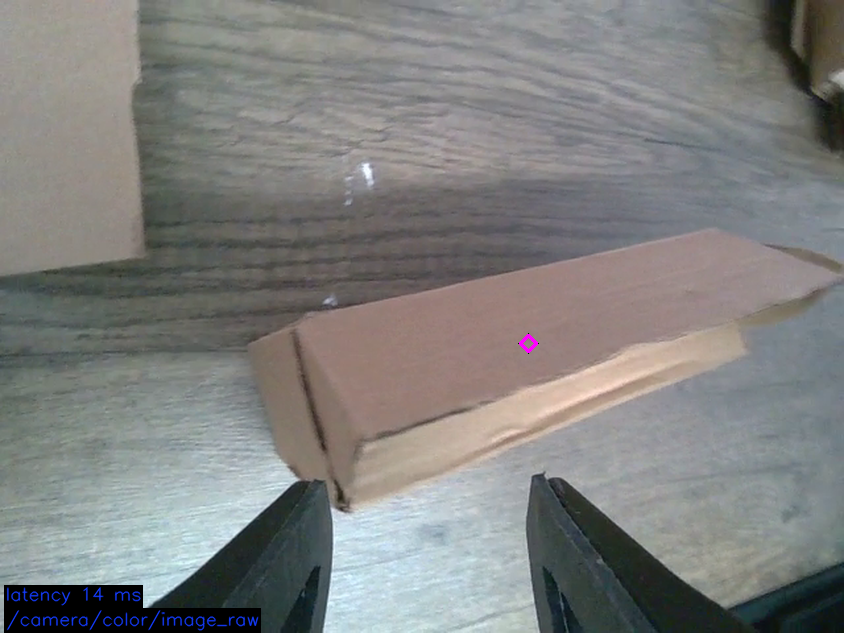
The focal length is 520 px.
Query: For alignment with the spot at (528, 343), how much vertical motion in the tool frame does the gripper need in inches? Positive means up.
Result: 0.4
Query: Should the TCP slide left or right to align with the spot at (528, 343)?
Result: right
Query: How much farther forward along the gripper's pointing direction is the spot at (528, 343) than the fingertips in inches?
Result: 1.8
